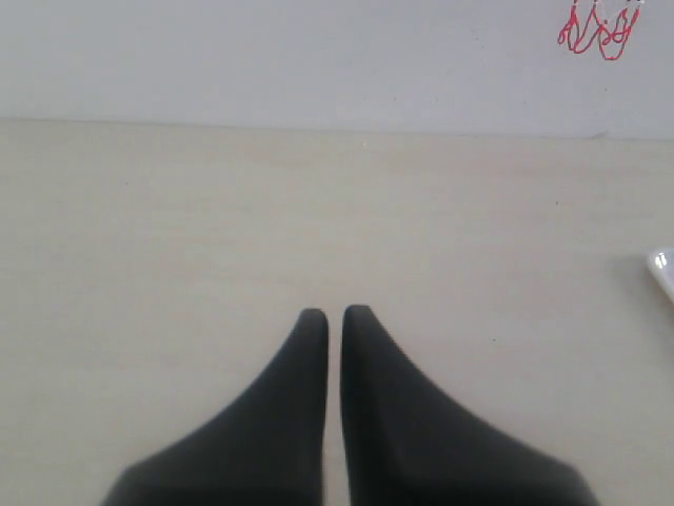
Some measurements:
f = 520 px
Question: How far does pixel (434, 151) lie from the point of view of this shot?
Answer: around 64.2 centimetres

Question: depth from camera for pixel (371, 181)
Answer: around 57.3 centimetres

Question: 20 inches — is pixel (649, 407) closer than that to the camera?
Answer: yes

